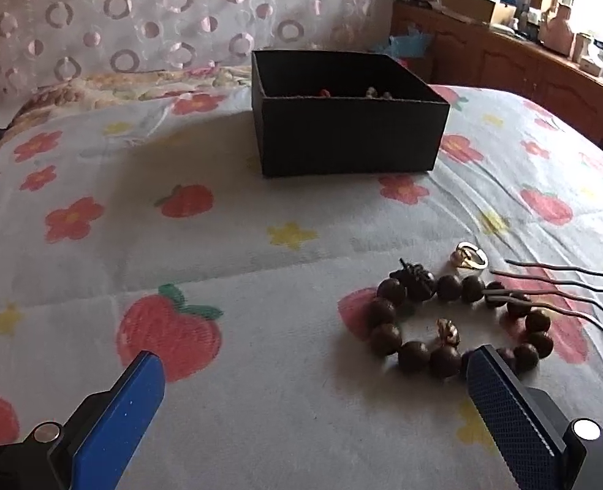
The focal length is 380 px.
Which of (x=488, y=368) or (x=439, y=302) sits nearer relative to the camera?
(x=488, y=368)

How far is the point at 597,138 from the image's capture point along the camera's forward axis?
101.7 centimetres

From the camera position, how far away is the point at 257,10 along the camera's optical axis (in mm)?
1768

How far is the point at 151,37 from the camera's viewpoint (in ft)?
5.469

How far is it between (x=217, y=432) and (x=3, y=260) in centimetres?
17.6

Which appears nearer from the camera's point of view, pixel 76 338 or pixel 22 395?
pixel 22 395

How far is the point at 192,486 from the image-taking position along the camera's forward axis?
11.0 cm

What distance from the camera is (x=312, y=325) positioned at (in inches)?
6.52

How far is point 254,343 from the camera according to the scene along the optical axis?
0.515ft

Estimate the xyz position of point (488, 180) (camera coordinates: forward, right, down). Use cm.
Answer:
(26.8, 14.7, -5.1)

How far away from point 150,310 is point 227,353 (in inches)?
1.77

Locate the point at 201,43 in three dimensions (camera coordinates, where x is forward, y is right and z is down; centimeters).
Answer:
(179.9, -55.2, -109.2)

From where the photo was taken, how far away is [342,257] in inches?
7.80

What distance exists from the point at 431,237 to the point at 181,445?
0.172 metres

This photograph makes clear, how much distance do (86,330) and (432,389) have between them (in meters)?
0.158

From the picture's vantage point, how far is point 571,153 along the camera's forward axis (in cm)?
33.4

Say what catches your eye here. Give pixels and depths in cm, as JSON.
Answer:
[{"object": "floral bedspread", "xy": [255, 257], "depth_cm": 19.5}]

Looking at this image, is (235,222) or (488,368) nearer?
(488,368)
